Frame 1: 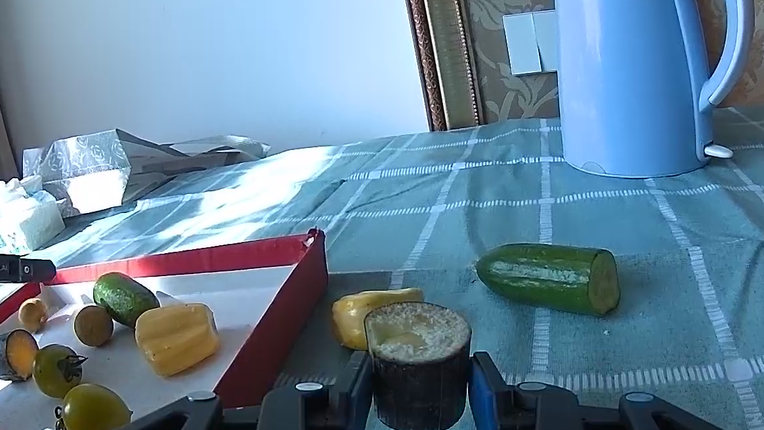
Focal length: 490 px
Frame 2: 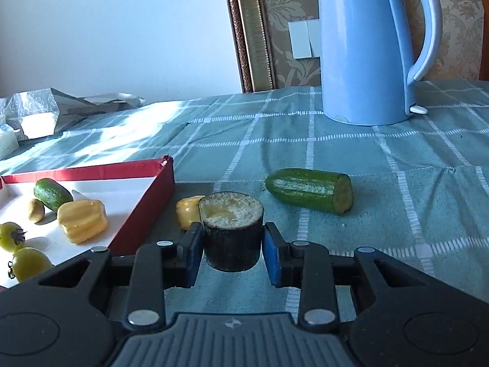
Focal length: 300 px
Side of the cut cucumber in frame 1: right.
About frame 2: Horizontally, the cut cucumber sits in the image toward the right.
